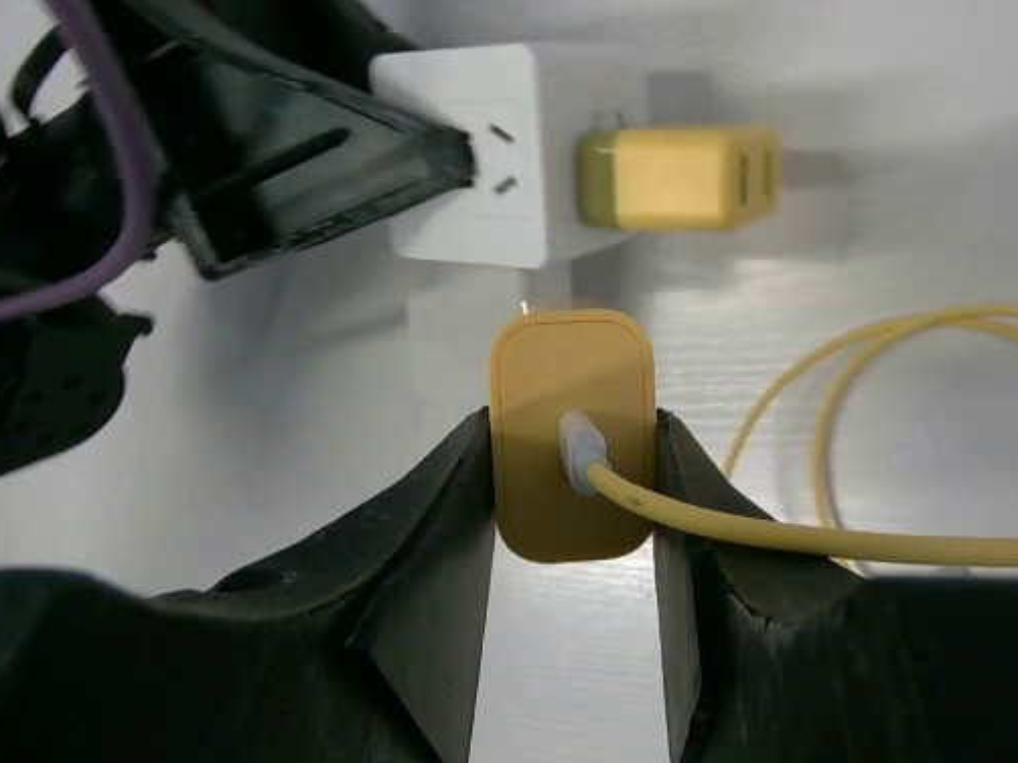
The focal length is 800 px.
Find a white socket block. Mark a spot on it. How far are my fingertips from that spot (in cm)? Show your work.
Where the fingertips would meet: pixel (576, 436), depth ~ 14.9 cm
White socket block: pixel (528, 98), depth ~ 19.8 cm
Ahead = object depth - fingertip depth = 19.8 - 14.9 = 4.9 cm
Right of the fingertips ~ -1.4 cm
Down from the fingertips ~ -7.8 cm
Straight-line distance = sqrt(ahead**2 + right**2 + down**2) = sqrt(4.9**2 + (-1.4)**2 + (-7.8)**2) = 9.3 cm
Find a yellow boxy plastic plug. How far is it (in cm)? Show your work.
Position in the image: (649, 177)
Edges: (579, 182), (780, 176)
Size in the image = sqrt((780 - 579)**2 + (182 - 176)**2) = 201 px
Actual size ~ 5.3 cm
Distance = focal length * actual size / size in the image = 800 * 5.3 / 201 = 21.1 cm
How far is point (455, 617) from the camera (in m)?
0.111
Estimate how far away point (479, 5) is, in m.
0.314
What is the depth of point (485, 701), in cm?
31.8
